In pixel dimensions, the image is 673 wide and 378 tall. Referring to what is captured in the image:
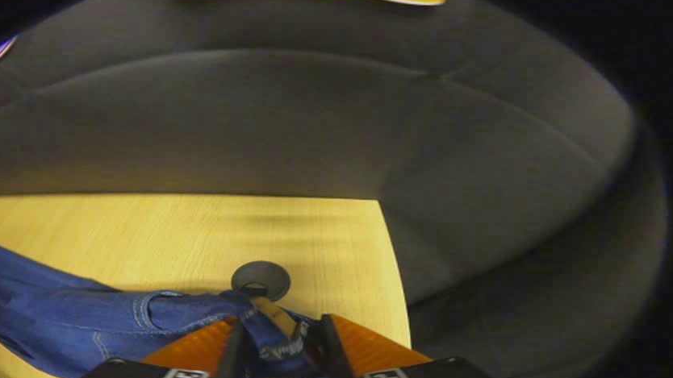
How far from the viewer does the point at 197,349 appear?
2.98 inches

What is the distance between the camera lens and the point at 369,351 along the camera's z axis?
0.086m

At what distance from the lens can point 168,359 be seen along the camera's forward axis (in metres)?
0.061

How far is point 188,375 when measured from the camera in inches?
2.01

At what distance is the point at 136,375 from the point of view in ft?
0.134

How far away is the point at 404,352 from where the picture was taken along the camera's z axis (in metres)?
0.083

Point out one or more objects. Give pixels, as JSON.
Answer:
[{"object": "jeans", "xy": [71, 321]}, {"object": "waist", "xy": [273, 331]}, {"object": "table", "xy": [128, 233]}, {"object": "disc", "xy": [259, 280]}]
